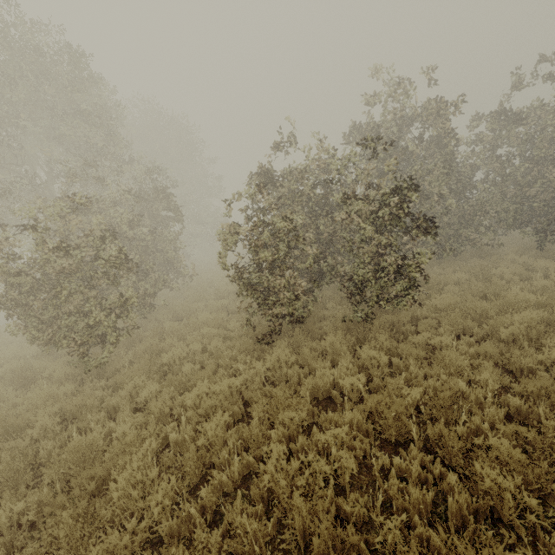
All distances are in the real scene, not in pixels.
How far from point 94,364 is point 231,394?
3.45m

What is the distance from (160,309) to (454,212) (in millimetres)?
12964

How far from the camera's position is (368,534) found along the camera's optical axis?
9.74 feet

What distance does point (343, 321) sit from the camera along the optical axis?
6.81 meters

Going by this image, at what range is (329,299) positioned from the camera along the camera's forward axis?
10.0m

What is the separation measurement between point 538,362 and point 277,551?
488 centimetres

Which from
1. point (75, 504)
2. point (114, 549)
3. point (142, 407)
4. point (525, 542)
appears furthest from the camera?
point (142, 407)

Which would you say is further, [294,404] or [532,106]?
[532,106]

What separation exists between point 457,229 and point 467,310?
6.09 metres

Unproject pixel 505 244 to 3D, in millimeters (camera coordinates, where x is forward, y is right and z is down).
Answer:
(13711, 11247, -1607)

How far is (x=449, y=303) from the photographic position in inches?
288

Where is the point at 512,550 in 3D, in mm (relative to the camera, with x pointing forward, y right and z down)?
(2650, 2249, 2605)

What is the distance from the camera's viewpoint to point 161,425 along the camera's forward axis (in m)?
4.71

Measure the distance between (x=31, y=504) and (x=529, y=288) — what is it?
1162 cm

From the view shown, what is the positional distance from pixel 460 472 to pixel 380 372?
2119mm

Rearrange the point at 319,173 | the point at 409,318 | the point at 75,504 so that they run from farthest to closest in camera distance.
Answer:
the point at 319,173 > the point at 409,318 > the point at 75,504

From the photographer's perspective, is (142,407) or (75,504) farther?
(142,407)

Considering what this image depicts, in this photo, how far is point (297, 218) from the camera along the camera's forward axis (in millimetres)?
6086

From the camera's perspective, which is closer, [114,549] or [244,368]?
[114,549]

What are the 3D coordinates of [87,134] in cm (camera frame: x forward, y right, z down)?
(1097, -752, -564)

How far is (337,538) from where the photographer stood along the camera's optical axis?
2.75m

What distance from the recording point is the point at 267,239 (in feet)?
20.7

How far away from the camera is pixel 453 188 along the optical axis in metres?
10.9
